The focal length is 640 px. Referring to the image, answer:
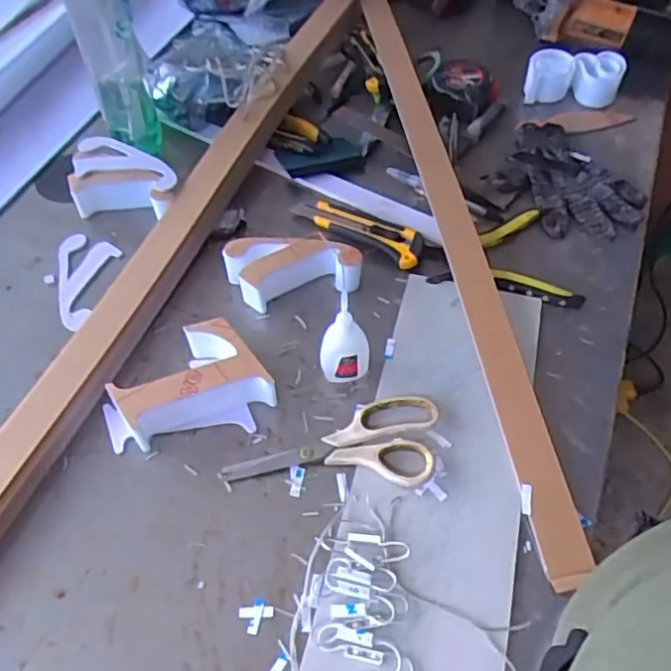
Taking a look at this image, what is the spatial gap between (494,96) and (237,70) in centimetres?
33.9

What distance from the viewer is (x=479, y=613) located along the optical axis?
0.470 metres

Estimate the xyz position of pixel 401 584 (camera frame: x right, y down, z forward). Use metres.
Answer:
(0.050, 0.187, 0.479)

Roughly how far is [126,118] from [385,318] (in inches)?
15.00

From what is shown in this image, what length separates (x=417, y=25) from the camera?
958 millimetres

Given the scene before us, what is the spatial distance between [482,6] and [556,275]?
0.597 m

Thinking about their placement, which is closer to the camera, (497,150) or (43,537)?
(43,537)

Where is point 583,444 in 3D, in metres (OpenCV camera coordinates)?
(0.219, 0.096, 0.564)

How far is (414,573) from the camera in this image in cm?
48.6

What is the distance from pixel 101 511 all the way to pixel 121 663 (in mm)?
118

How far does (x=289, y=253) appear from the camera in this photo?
640 millimetres

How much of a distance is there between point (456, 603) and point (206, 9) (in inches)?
35.23

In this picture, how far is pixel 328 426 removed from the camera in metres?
0.568

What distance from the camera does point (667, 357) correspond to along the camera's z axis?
1494mm

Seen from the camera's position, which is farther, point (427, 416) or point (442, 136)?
point (442, 136)

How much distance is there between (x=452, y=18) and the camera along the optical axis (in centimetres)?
101.2

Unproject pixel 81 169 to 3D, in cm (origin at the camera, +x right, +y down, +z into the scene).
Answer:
(-28.4, -18.6, 71.2)

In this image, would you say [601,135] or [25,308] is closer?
[25,308]

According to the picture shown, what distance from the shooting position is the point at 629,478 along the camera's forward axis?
4.454 feet

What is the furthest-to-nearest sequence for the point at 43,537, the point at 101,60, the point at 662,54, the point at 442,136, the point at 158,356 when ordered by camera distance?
the point at 662,54
the point at 442,136
the point at 101,60
the point at 158,356
the point at 43,537

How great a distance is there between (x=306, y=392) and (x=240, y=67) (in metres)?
0.469

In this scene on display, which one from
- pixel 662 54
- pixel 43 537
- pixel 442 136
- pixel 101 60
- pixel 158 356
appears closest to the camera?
pixel 43 537

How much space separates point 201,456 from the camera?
0.553 metres
